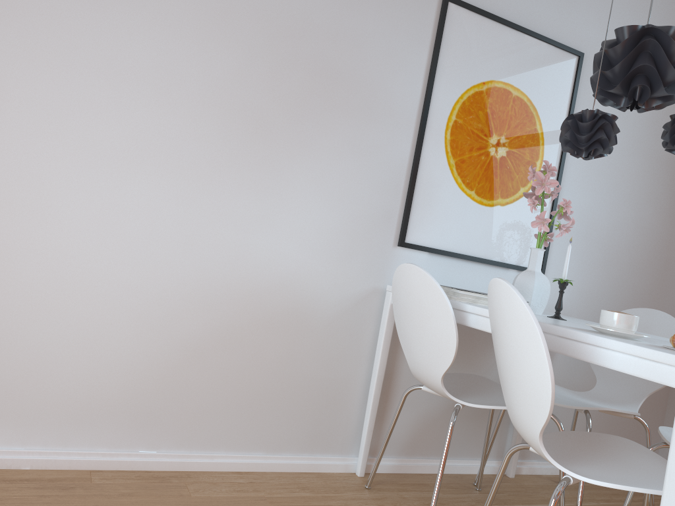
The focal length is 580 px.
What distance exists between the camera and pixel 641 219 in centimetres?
297

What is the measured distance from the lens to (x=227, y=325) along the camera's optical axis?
212 centimetres

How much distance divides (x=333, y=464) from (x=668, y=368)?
1.39 m

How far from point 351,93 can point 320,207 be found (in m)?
0.46

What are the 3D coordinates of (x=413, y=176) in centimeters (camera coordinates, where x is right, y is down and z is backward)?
(38, -28, -238)

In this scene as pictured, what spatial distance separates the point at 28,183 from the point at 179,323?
667 mm

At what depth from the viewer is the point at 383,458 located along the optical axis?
2424 millimetres

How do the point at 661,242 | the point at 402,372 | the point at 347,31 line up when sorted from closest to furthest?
1. the point at 347,31
2. the point at 402,372
3. the point at 661,242

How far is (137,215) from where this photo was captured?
1969 millimetres

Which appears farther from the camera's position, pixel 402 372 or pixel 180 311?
pixel 402 372

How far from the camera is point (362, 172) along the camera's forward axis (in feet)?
7.57

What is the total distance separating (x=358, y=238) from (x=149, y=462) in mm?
1120

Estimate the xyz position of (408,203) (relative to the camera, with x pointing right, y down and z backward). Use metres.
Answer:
(0.36, -0.17, -2.38)

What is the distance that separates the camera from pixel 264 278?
2169mm

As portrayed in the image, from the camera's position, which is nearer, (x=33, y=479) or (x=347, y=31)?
(x=33, y=479)

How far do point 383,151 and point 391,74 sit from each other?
31 centimetres

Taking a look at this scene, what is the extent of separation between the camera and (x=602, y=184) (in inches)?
112

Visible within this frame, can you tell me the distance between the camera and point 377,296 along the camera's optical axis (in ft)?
7.78

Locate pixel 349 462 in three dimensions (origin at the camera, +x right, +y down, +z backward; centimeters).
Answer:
(12, 87, -236)

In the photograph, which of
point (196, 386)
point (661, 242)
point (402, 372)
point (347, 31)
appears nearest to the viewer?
point (196, 386)

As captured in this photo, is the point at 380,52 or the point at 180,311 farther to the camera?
the point at 380,52

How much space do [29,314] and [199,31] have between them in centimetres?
109

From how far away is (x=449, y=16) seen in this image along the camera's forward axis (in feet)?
7.91
